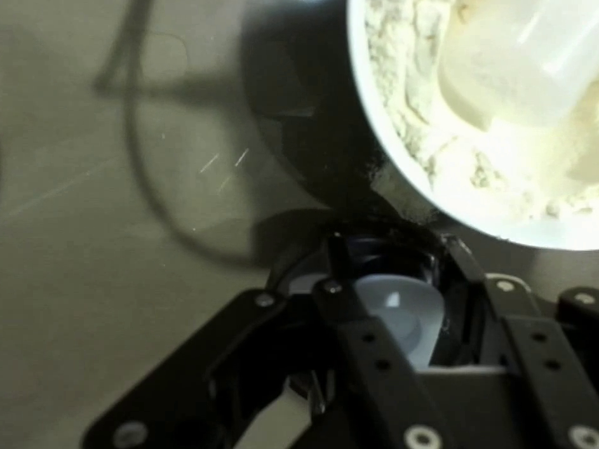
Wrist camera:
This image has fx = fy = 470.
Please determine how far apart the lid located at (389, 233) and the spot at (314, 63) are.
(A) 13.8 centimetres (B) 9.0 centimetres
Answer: B
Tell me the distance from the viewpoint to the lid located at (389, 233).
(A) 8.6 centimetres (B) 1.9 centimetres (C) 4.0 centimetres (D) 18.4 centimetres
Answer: D
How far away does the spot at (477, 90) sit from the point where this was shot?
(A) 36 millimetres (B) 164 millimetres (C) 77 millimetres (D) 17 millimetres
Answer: B
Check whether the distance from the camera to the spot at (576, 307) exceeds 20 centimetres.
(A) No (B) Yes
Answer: A
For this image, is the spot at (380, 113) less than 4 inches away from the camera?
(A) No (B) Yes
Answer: A
